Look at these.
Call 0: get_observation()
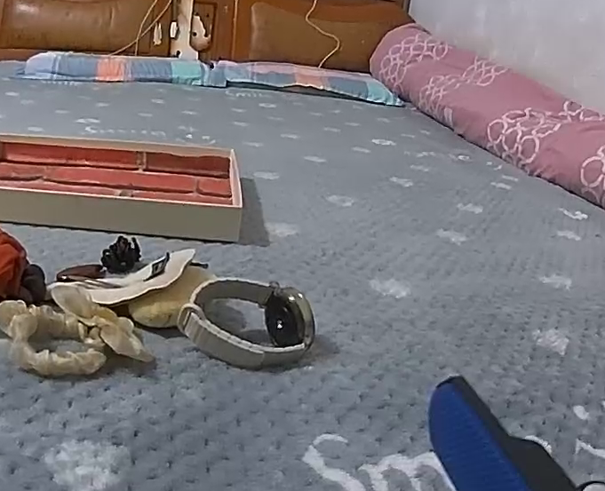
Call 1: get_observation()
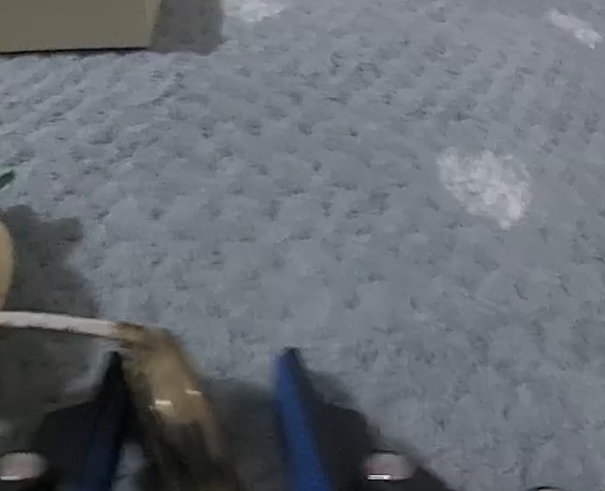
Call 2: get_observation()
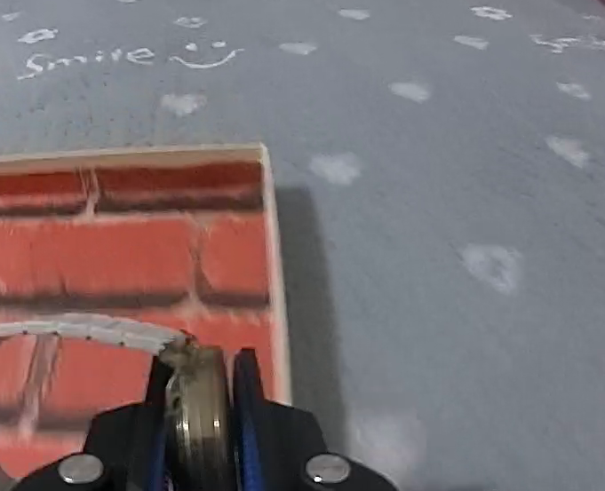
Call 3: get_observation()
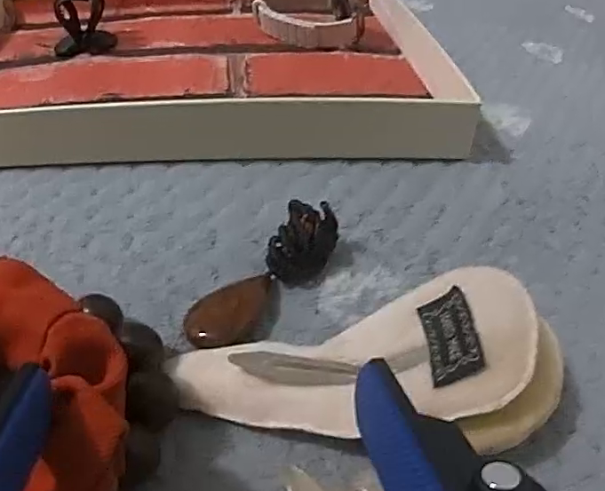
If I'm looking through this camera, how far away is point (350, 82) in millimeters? Maybe 333 mm.
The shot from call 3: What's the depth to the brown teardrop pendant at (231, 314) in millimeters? Close to 189 mm.
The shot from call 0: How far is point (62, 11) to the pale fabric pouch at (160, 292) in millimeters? Just about 1982 mm.
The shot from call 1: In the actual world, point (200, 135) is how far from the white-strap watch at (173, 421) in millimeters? The distance is about 122 mm.
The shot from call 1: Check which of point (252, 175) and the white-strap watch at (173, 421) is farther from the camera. My answer is point (252, 175).
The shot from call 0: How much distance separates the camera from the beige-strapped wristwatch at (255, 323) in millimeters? Estimated at 374 mm.
